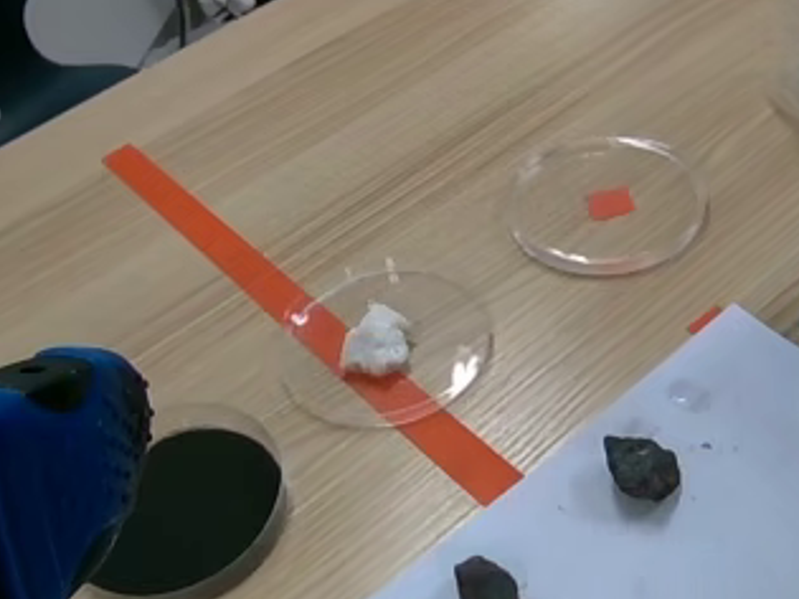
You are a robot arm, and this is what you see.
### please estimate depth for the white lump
41.6 cm

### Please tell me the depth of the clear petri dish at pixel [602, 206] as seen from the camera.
47.0 cm

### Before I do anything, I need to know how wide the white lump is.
2.6 cm

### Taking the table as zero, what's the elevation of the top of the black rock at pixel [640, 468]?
1.9 cm

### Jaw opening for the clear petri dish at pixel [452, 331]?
9.1 cm

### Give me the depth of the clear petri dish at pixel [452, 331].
43.3 cm

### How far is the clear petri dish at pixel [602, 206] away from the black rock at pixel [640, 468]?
16.3 cm

